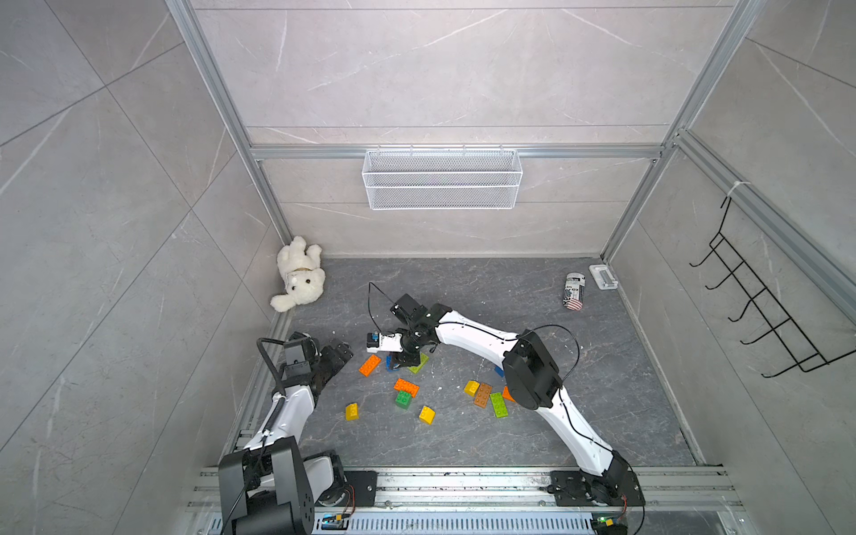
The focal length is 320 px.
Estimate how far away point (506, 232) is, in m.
1.189
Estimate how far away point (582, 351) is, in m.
0.983
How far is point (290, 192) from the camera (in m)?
1.065
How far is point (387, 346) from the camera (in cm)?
83.2
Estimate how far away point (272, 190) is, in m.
1.045
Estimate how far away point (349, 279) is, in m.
1.171
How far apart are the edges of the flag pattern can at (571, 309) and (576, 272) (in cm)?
14.7
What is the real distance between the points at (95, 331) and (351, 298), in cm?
63.9
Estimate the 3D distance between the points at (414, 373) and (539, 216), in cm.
68.8
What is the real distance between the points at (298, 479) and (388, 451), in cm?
41.6
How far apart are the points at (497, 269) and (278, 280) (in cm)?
77.8
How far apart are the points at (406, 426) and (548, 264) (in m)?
0.762
